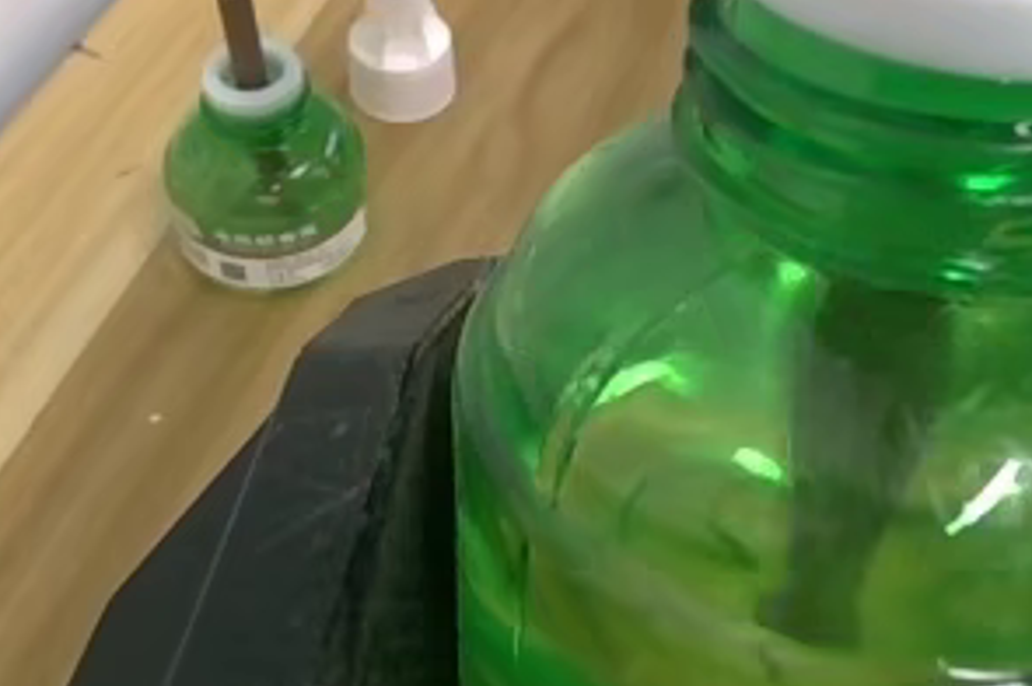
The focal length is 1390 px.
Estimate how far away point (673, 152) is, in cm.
7.3
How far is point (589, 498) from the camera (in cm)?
6.6
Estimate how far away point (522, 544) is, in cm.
6.8
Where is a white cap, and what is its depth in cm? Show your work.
Position in the image: (404, 43)
Edge pixels: (348, 38), (449, 38)
Span in pixels = 449 - 348 = 101 px
Real span: about 2.8 cm
Distance from the camera = focal length * real span / span in pixels = 1390 * 2.8 / 101 = 38.5 cm
